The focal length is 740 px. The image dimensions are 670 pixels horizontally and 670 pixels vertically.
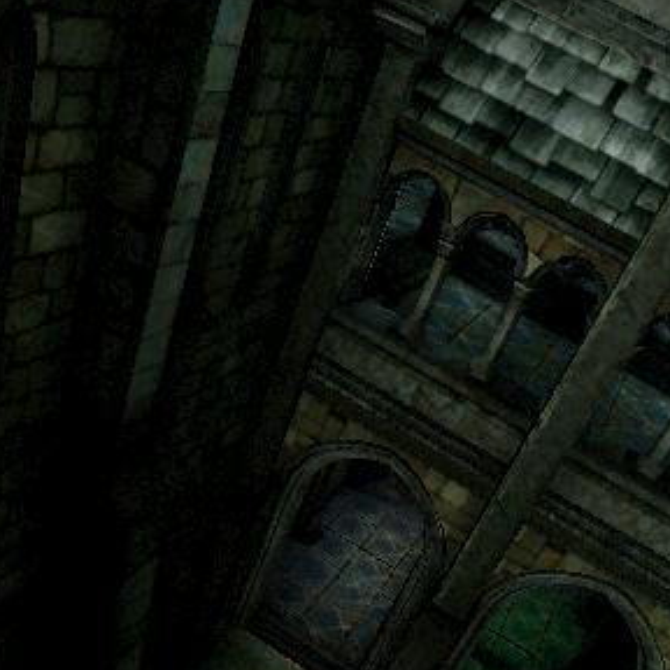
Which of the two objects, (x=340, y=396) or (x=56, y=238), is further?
(x=340, y=396)

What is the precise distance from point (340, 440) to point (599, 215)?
4.33 m

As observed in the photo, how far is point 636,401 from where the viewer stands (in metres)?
12.0

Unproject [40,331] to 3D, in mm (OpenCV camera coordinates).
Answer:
(-2031, 13, 5599)

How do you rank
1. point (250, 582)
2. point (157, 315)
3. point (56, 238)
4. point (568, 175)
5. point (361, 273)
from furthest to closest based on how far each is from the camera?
point (250, 582) → point (361, 273) → point (568, 175) → point (157, 315) → point (56, 238)

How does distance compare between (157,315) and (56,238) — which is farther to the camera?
(157,315)

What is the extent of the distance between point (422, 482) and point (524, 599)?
713 centimetres

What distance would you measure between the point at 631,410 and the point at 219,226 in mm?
7833

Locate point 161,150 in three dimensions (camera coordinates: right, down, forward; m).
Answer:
(-1.06, -1.14, 5.08)

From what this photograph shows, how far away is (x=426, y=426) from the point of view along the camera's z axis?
8.87 meters

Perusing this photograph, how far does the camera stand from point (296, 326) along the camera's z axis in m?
9.14

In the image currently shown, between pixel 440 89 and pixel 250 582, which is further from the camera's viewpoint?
pixel 250 582

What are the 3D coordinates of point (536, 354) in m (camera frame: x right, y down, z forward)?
(3.42, 0.36, 12.26)

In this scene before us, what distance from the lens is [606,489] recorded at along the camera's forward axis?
8084 millimetres

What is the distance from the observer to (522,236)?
7.89 metres

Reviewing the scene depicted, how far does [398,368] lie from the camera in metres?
8.93

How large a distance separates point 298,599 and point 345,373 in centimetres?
561

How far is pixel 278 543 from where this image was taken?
36.2 feet

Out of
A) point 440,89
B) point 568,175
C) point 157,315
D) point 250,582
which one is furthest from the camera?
point 250,582

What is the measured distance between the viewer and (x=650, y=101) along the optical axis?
296 inches

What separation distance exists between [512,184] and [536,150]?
40cm

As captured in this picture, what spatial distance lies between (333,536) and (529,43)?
9922 millimetres

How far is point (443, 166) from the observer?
319 inches
